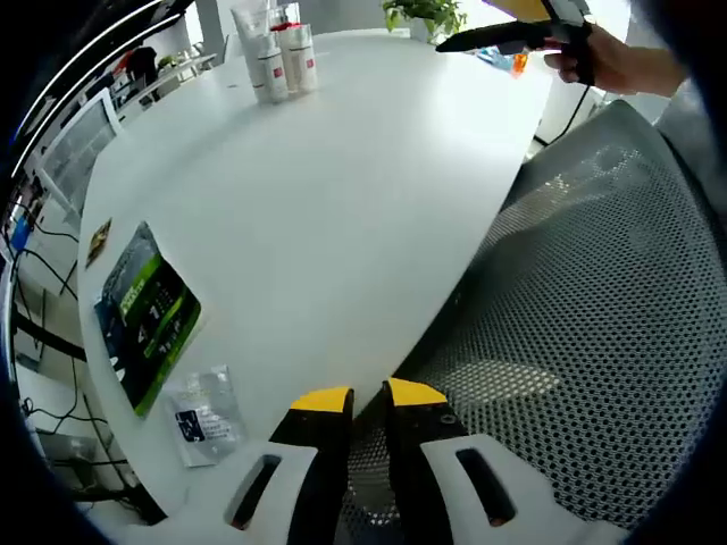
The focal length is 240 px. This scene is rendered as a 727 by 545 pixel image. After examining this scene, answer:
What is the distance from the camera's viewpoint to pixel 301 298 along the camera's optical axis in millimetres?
145

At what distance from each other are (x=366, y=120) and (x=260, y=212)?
166 mm

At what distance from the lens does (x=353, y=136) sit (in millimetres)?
223

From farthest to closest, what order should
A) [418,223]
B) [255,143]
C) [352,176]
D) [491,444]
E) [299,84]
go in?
1. [299,84]
2. [255,143]
3. [352,176]
4. [418,223]
5. [491,444]

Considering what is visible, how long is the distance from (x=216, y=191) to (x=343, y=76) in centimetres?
32.8

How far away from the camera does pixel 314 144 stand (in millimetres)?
216

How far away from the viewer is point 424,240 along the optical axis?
16.6cm

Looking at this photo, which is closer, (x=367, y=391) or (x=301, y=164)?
(x=367, y=391)

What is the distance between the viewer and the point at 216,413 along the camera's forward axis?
0.11 meters

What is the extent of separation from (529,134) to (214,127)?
1.568 feet

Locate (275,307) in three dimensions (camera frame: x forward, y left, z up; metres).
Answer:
(0.142, 0.058, -0.022)

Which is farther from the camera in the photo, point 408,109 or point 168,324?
point 408,109

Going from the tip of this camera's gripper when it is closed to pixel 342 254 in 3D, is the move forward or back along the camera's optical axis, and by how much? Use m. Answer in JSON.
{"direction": "forward", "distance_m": 0.035}

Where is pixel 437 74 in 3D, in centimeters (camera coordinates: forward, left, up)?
(36.8, -14.8, 42.1)

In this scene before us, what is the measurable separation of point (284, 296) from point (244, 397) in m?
0.07

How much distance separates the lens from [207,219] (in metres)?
0.17

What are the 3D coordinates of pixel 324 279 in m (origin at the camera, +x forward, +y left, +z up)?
(0.151, 0.028, -0.005)

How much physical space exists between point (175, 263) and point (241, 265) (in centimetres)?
7.1

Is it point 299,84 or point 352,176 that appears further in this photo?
point 299,84

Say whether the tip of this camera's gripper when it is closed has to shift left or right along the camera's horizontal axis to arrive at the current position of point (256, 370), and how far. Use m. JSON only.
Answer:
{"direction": "left", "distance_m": 0.064}

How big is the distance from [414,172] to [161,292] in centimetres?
23.8

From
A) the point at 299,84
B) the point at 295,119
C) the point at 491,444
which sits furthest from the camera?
the point at 299,84

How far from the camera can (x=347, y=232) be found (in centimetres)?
16.7

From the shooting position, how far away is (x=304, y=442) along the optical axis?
6.1cm

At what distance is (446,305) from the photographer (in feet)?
0.49

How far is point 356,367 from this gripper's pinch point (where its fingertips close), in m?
0.006

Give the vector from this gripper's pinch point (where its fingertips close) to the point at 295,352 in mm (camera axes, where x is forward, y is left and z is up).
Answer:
(6, 40, 4)
